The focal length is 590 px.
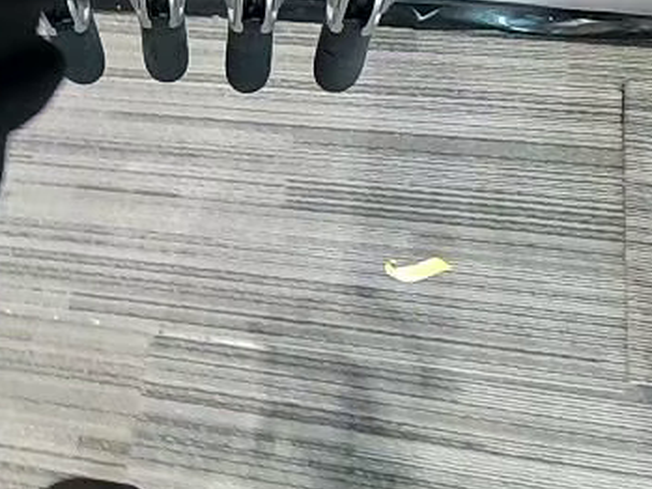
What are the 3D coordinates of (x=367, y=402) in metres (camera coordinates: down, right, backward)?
(0.151, 0.036, -0.591)

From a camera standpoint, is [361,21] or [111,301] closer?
[361,21]

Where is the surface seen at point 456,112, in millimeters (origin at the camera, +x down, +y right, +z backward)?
(-142, 136, -668)

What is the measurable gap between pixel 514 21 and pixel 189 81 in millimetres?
357

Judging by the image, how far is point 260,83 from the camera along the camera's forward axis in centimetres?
19.0

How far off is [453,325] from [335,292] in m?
0.12

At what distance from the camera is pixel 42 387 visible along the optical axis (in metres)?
0.56

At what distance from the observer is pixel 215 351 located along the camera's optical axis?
0.59 meters

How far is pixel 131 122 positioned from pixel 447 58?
14.11 inches

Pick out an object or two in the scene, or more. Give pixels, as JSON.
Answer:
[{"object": "small yellow scrap", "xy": [419, 271]}]

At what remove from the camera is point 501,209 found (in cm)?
64.7

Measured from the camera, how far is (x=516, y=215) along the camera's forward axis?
647 millimetres

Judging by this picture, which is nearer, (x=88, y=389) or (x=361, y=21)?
(x=361, y=21)

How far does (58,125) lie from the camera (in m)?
0.63

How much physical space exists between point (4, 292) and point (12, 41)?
612mm

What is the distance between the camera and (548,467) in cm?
59.4

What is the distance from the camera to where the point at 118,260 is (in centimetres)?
59.9
